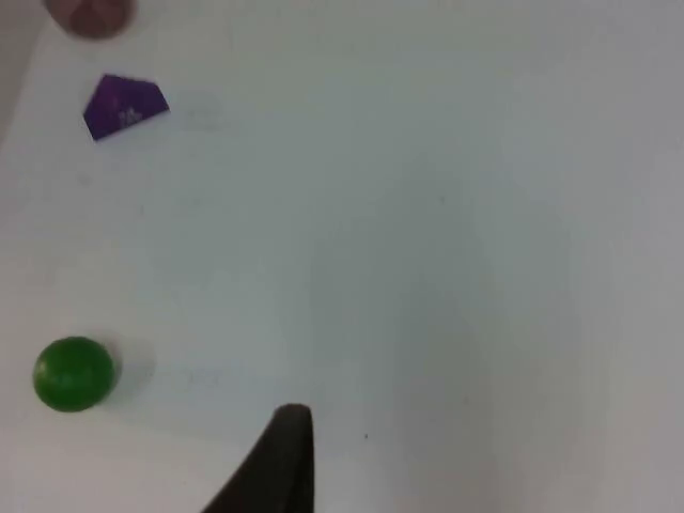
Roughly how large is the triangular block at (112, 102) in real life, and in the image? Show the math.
Physical size ~ 5.7 cm
Edge pixels: (83, 115), (155, 84)
Apparent size = sqrt((155 - 83)**2 + (115 - 84)**2) = 78 px
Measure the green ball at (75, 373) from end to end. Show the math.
Physical size ~ 4.4 cm
Edge pixels: (75, 337), (75, 412)
Apparent size = 412 - 337 = 75 px
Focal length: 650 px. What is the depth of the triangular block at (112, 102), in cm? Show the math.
Distance from the camera = focal length * physical size / apparent size = 650 * 5.7 / 78 = 47.5 cm
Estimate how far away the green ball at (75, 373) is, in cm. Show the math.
Distance from the camera = focal length * physical size / apparent size = 650 * 4.4 / 75 = 38.1 cm
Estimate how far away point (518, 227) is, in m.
0.44
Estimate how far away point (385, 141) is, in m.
0.47
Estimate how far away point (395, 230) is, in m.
0.44
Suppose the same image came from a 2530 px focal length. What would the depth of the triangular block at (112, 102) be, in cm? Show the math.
Distance from the camera = focal length * physical size / apparent size = 2530 * 5.7 / 78 = 184.9 cm
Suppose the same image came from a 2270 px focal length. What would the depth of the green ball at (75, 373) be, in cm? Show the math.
Distance from the camera = focal length * physical size / apparent size = 2270 * 4.4 / 75 = 133.2 cm
